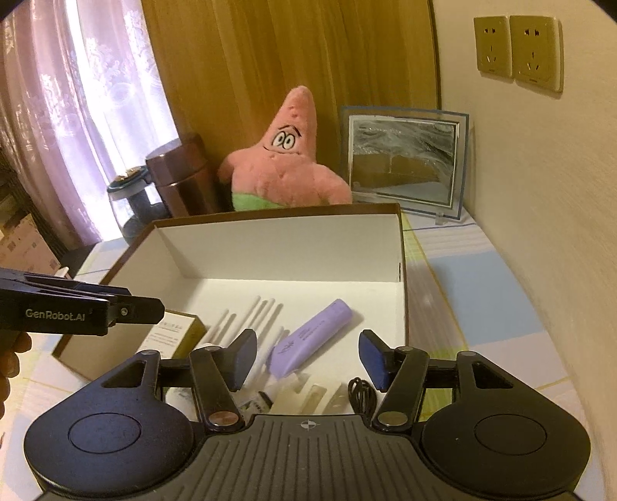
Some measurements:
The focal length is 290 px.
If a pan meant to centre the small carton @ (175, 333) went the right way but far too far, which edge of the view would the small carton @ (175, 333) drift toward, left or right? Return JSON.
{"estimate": "right"}

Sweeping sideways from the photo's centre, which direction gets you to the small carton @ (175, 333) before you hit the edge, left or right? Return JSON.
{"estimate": "left"}

